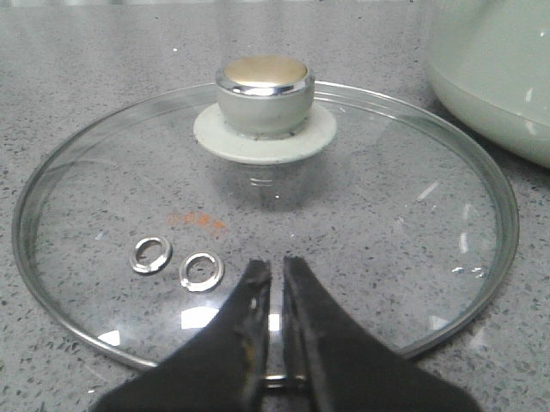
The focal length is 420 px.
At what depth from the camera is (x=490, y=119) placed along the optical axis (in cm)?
22.7

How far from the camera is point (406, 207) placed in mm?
211

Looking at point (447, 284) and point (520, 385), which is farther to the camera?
point (447, 284)

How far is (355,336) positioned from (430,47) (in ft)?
0.813

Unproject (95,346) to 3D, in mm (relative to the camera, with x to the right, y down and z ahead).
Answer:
(-62, 54, 147)

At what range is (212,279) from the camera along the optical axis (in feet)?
0.564

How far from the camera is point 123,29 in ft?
1.581

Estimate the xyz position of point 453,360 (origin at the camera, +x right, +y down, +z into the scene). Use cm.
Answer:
(6.1, 5.9, 14.6)

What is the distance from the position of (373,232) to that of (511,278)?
0.058m

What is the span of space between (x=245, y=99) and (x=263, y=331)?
0.114 meters

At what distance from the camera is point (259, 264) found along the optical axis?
11.4 centimetres

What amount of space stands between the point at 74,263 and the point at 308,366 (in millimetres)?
148

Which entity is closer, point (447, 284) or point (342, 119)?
point (447, 284)

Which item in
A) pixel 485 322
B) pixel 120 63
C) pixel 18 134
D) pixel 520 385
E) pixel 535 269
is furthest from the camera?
pixel 120 63

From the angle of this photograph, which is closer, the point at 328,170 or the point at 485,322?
the point at 485,322

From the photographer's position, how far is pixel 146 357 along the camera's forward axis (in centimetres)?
14.6

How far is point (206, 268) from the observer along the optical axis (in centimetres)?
17.8

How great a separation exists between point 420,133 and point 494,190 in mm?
67

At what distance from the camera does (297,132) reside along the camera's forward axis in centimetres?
20.1

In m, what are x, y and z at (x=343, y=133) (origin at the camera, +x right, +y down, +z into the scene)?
(0.044, -0.036, 0.276)

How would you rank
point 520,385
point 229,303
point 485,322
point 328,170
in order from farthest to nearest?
point 328,170
point 485,322
point 520,385
point 229,303

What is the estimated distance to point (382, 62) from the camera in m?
0.390
